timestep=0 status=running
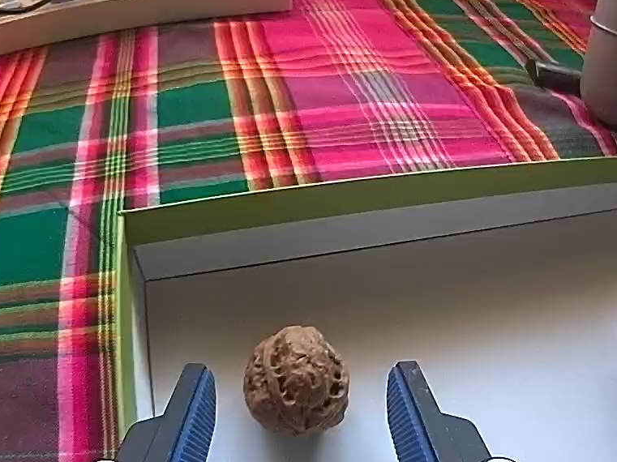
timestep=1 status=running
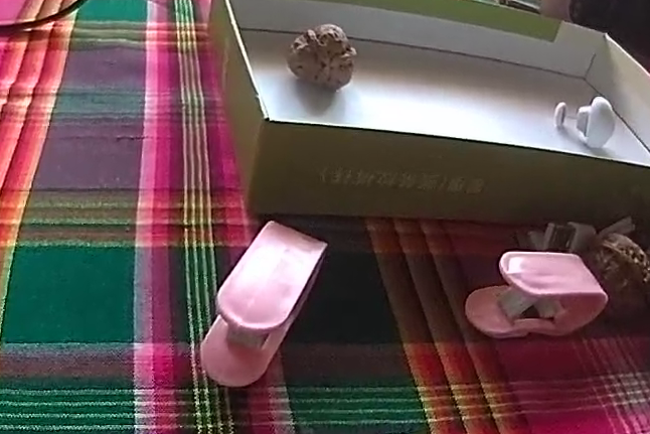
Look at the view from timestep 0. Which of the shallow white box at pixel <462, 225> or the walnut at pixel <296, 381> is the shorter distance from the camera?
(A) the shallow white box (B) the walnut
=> (B) the walnut
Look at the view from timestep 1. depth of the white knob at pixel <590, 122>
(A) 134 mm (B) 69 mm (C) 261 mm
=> (C) 261 mm
